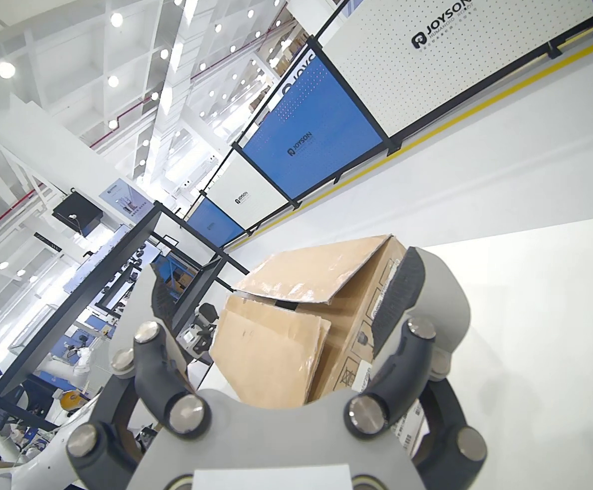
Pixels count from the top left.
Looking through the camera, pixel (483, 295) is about 31.2 centimetres away.
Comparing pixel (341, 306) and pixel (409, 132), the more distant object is pixel (409, 132).
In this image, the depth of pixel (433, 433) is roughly 7.4 centimetres.
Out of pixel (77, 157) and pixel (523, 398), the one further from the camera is pixel (77, 157).
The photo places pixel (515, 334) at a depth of 26.2 centimetres.
